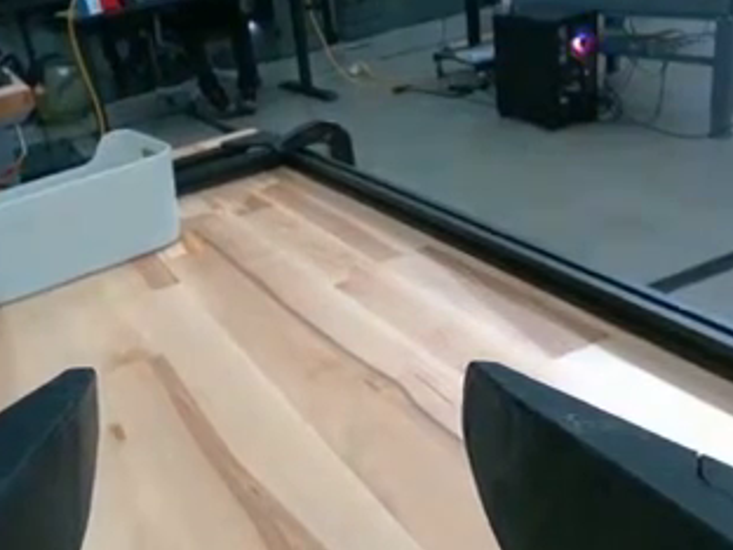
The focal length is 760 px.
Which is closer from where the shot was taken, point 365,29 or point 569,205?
point 569,205

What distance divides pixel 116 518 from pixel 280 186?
1.516 ft

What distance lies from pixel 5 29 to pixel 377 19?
2528mm

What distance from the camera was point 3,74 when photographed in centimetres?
175.1

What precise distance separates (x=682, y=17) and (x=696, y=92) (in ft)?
1.434

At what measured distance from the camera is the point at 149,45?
485.0 cm

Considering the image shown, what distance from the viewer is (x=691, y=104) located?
352.4cm

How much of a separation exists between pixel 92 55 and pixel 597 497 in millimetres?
5137

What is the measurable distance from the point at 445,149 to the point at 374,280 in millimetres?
3065

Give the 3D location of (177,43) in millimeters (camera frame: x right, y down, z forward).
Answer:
(-1200, -1469, 4728)

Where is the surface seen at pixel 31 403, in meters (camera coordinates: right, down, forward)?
(-0.040, 0.015, 0.085)

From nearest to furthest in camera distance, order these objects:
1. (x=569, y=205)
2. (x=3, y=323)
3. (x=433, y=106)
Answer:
(x=3, y=323) → (x=569, y=205) → (x=433, y=106)

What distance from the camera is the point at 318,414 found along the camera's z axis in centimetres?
40.9

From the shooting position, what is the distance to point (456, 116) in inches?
158.21

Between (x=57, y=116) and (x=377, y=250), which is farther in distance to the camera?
(x=57, y=116)

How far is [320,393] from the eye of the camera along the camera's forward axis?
1.400 feet

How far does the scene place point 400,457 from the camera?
37.2 centimetres

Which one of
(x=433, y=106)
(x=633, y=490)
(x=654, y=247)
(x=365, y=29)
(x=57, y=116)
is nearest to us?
(x=633, y=490)

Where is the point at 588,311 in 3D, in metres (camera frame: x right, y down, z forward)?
(0.127, 0.022, 0.481)

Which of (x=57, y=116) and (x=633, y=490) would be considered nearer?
(x=633, y=490)

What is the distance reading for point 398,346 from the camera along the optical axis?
1.524 ft

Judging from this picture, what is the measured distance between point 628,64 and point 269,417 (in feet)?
12.156

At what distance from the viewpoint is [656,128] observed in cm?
347.4
